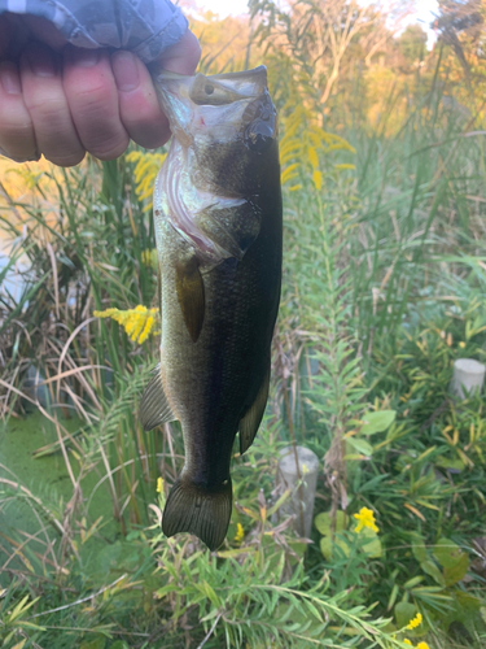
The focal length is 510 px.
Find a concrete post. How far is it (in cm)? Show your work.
Position in the image: (297, 491)
Edge pixels: (296, 447), (303, 536)
Size in the image = √((303 − 296)² + (536 − 447)²) = 89 px
True size ≈ 23.0 cm
Depth = focal length × true size / size in the image = 510 × 23.0 / 89 = 131.8 cm
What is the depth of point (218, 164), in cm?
77.9
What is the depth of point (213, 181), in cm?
78.1
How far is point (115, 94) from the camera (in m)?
0.755
